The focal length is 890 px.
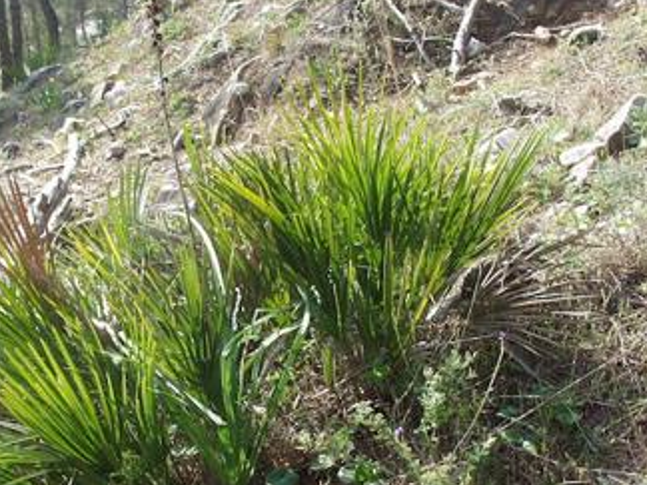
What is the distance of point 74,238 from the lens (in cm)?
241

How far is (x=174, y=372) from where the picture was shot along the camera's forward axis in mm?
2030

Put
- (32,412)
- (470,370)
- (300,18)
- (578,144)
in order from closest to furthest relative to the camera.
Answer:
(32,412), (470,370), (578,144), (300,18)

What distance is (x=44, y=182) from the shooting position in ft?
17.7

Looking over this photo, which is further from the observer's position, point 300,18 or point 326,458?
point 300,18

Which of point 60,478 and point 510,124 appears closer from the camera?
point 60,478

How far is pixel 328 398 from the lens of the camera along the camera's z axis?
2338mm

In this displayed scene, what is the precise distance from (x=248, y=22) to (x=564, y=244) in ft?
14.7

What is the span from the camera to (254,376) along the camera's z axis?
83.3 inches

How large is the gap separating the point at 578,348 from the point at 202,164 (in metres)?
1.13

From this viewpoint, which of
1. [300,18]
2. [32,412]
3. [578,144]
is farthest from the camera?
[300,18]

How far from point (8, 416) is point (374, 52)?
3.76 metres

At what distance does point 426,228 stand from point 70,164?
2732 millimetres

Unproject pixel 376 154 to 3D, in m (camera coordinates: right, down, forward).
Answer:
(0.13, -0.23, 2.31)

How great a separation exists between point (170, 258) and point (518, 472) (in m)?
1.07

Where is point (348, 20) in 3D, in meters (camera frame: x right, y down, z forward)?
(0.15, -1.34, 5.41)

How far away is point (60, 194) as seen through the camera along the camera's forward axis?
4.26 metres

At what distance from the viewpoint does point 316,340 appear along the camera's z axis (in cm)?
234

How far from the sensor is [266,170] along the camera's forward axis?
234 cm

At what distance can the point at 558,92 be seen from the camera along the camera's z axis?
4.14 meters

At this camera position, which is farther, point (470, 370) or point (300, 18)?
point (300, 18)

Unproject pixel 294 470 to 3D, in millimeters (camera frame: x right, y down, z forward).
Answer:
(-74, 566, 2222)

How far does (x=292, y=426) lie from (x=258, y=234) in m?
0.50
